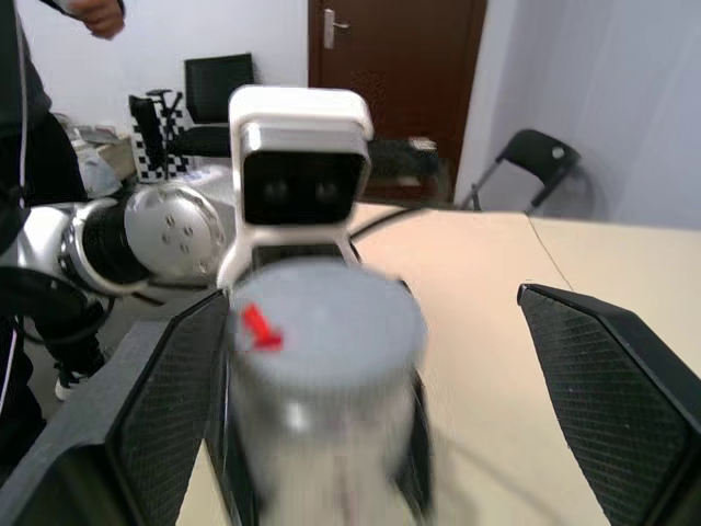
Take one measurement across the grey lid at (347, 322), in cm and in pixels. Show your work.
Physical size: about 4.3 cm
Endpoints: (236, 335), (421, 314)
Size in pixels = sqrt((421 - 236)^2 + (335 - 314)^2) = 186 px
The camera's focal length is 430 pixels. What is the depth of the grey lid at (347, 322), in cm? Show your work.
Depth = focal length * physical size / size in pixels = 430 * 4.3 / 186 = 9.9 cm
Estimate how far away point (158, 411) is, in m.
0.065
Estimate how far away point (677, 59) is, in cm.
88.1
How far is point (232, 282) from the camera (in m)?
0.159
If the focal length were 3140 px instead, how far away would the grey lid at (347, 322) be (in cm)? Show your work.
Depth = focal length * physical size / size in pixels = 3140 * 4.3 / 186 = 72.6 cm
